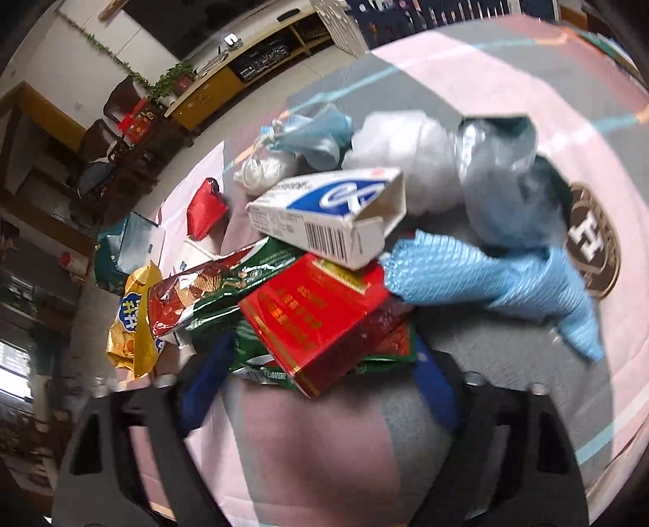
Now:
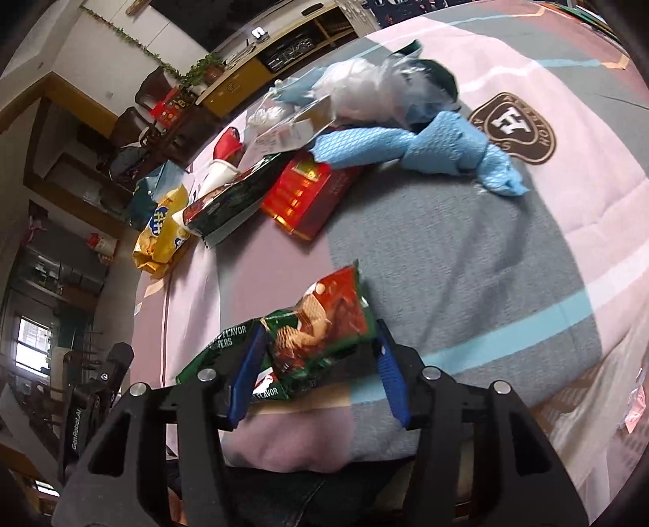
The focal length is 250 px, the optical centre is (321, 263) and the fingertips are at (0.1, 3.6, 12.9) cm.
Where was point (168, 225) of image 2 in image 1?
[143, 328]
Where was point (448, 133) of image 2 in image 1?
[556, 284]
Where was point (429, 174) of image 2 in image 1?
[507, 317]
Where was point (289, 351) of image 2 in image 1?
out of view
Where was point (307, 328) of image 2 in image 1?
out of view
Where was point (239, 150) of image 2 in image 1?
[221, 218]
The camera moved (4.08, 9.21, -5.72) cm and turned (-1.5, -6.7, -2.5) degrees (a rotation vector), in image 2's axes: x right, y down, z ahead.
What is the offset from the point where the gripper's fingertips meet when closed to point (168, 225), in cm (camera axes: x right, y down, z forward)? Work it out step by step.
Match in image 1: (143, 328)
Lens distortion: too large to triangulate
Estimated depth: about 26.2 cm
Right of the camera: about -18.6 cm
Down from the camera: about -4.6 cm
From the fingertips = (right, down, depth) - fingertips = (-18.6, -4.6, 26.2) - (0.1, 3.6, 12.9) = (-18.7, -8.2, 13.3) cm
Is that point where the fingertips would close? no
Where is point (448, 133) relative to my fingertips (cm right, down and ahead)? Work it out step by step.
Match in image 1: (556, 284)
Lens distortion: too large to triangulate
Estimated depth: about 12.1 cm
Right of the camera: about 7.6 cm
Down from the camera: about -7.8 cm
From the fingertips = (right, down, depth) - fingertips = (7.6, -7.8, 12.1) - (0.1, 3.6, 12.9) = (7.5, -11.4, -0.8) cm
Is that point where the fingertips would close? no
